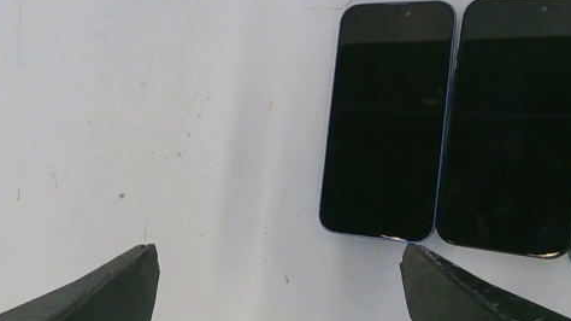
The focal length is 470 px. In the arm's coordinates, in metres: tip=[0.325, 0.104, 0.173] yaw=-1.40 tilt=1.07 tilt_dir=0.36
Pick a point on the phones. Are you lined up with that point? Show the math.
Phones: at (518, 126)
Where the gripper would land, going straight down: (365, 263)
Offset right in the image ≈ 0.091 m
Offset up in the image ≈ 0.075 m
Image right, in the arm's axes = (cos(yaw), sin(yaw)) = (cos(-1.40), sin(-1.40)) = (0.170, -0.985)
Image up, in the arm's axes = (-sin(yaw), cos(yaw)) = (0.985, 0.170)
Move = offset right · image right + offset up · image up = 0.091 · (0.170, -0.985) + 0.075 · (0.985, 0.170) = (0.089, -0.077) m
Goal = tip + move = (0.325, 0.104) + (0.089, -0.077) = (0.414, 0.027) m
Distance to move = √(0.089² + (-0.077)²) = 0.118 m
Lined up (within 0.02 m)? 0.118 ≥ 0.02, so no
